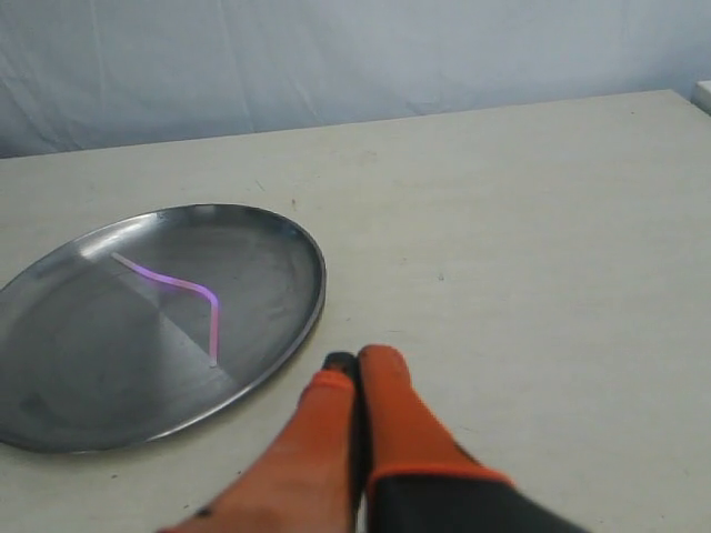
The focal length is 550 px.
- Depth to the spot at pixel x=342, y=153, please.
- Maybe 63.6 centimetres.
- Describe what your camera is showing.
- My orange gripper fingers are over a pale tabletop with a round, dark grey metal plate on the left, a bent pink-purple line appearing across it, and a light sheet hanging behind.
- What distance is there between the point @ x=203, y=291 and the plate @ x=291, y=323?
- Somewhere around 9.0 centimetres.
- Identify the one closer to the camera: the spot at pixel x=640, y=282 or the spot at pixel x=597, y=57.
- Looks like the spot at pixel x=640, y=282.
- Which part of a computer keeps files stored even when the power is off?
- the hard drive or SSD
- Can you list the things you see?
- round metal plate, pink-purple bent line, pale tabletop, light sheet, orange gripper fingers
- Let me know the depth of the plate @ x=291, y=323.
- It's roughly 39.5 centimetres from the lens.
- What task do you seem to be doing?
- It's not clear, as my gripper is closed near a metal plate and doesn't appear to be holding anything.
